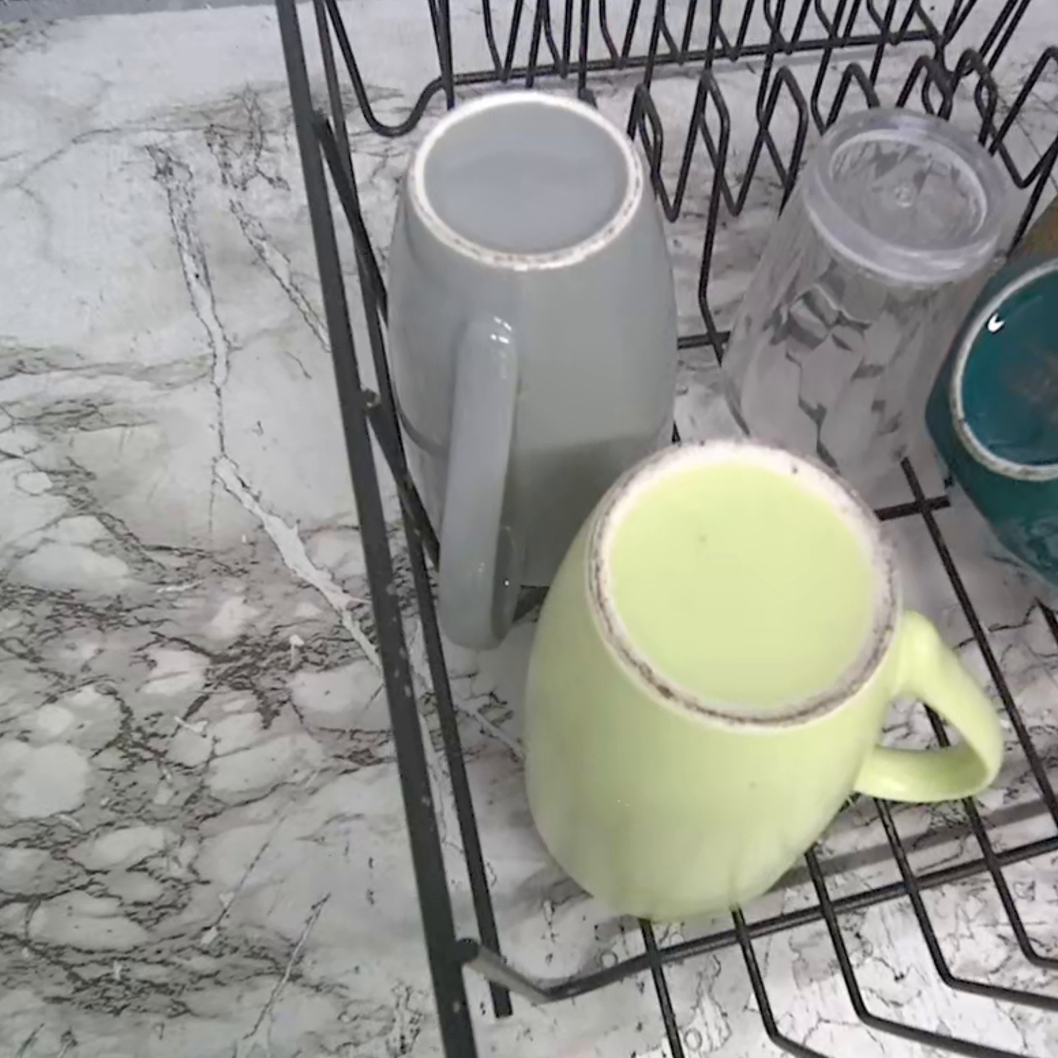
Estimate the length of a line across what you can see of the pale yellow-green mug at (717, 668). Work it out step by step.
True span ≈ 7.7 cm
Edges: (626, 475), (804, 849)
Apparent span = sqrt((804 - 626)^2 + (849 - 475)^2) = 414 px
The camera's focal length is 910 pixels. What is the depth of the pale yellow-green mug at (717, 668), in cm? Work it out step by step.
Distance from the camera = focal length * true span / apparent span = 910 * 7.7 / 414 = 16.9 cm
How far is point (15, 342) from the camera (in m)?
0.326
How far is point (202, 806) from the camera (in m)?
0.266
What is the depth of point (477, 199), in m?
0.200
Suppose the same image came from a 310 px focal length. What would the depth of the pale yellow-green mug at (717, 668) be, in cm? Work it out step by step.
Distance from the camera = focal length * true span / apparent span = 310 * 7.7 / 414 = 5.8 cm
